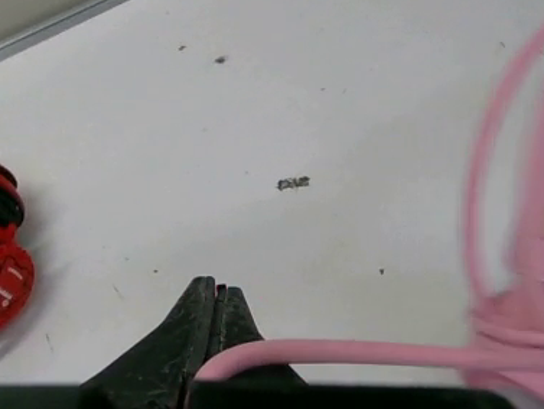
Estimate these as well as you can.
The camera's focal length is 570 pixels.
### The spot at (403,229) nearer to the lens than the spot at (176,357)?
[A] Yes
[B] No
B

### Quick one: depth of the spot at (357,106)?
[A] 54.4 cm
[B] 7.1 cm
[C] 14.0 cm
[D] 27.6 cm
A

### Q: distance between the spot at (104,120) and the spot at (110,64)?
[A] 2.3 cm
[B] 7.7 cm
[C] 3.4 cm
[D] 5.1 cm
B

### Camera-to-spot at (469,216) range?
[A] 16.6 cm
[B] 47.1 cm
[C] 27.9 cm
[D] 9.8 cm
B

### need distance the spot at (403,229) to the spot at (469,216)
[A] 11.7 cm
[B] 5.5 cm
B

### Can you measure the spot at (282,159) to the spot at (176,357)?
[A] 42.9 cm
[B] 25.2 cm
A

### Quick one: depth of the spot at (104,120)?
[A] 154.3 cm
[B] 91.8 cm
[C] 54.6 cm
C

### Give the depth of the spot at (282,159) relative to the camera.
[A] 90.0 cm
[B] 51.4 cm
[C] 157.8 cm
B

